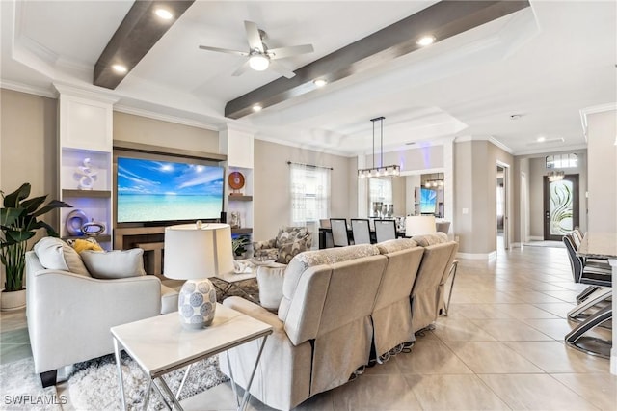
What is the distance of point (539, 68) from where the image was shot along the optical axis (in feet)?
11.6

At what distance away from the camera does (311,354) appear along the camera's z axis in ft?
6.12

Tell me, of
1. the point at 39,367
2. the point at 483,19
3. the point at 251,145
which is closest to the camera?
the point at 39,367

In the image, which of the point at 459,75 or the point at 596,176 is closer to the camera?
the point at 459,75

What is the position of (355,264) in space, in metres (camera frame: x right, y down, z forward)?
(0.29, 0.36, 1.91)

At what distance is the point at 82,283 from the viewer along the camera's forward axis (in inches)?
87.3

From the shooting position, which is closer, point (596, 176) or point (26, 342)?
point (26, 342)

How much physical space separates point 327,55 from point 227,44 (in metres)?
1.16

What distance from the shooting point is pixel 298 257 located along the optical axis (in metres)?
1.83

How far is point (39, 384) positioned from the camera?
215 cm

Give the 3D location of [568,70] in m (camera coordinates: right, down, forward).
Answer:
(3.00, -1.55, 3.59)

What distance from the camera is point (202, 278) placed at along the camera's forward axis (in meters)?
1.70

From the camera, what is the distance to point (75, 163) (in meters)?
4.30

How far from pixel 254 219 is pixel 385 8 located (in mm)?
4664

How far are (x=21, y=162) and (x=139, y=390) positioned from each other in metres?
3.60

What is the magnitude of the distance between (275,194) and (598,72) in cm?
550

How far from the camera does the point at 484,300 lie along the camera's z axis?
407 cm

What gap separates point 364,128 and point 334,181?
1.97 meters

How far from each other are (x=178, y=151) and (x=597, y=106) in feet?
22.0

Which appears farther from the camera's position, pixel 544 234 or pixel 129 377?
pixel 544 234

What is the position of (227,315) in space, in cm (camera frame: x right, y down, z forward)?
(-50, 68, 190)

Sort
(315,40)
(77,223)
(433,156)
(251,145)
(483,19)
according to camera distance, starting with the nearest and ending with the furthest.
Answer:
(483,19), (315,40), (77,223), (251,145), (433,156)

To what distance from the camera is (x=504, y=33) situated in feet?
10.4
